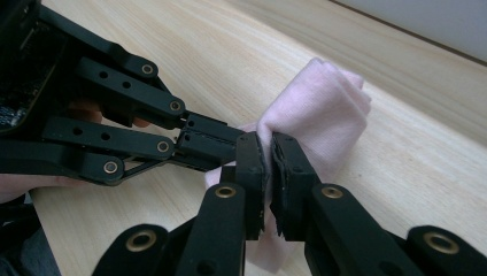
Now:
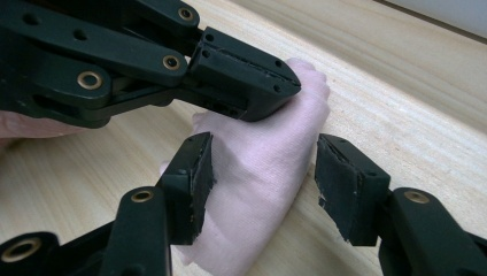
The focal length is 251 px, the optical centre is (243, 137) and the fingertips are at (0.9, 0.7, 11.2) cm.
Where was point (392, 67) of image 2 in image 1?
[408, 88]
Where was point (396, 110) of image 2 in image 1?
[411, 126]
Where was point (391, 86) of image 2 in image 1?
[407, 105]
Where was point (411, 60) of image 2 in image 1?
[427, 82]
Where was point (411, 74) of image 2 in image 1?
[426, 94]
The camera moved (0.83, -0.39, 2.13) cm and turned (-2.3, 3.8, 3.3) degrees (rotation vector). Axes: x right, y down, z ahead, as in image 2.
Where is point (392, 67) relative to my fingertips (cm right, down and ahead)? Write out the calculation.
Same point in image 1: (408, 88)
Lens distortion: small
Without the rotation = (408, 88) rotated by (2.3, -3.8, -3.3) degrees = (383, 71)
Parallax in x = 383 − 392 = -9 px, too small to triangulate
Estimated depth ≈ 12.6 cm
Right of the camera = (x − centre x) × depth ÷ focal length = (392 − 243) × 12.6 ÷ 251 = 7.5 cm
Down from the camera = (y − centre y) × depth ÷ focal length = (67 − 137) × 12.6 ÷ 251 = -3.5 cm
Offset = (right, down, depth) − fingertips = (7.5, -3.5, 12.6) − (0.9, 0.7, 11.2) = (6.6, -4.2, 1.4) cm
Would the fingertips close on that exact spot? no
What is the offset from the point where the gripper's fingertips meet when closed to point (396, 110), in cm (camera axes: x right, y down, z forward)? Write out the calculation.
Same point in image 1: (411, 126)
Lens distortion: small
Without the rotation = (411, 126) rotated by (2.3, -3.8, -3.3) degrees = (387, 108)
Parallax in x = 387 − 396 = -9 px, too small to triangulate
Estimated depth ≈ 11.8 cm
Right of the camera = (x − centre x) × depth ÷ focal length = (396 − 243) × 11.8 ÷ 251 = 7.2 cm
Down from the camera = (y − centre y) × depth ÷ focal length = (110 − 137) × 11.8 ÷ 251 = -1.3 cm
Offset = (right, down, depth) − fingertips = (7.2, -1.3, 11.8) − (0.9, 0.7, 11.2) = (6.3, -2.0, 0.6) cm
Would the fingertips close on that exact spot? no
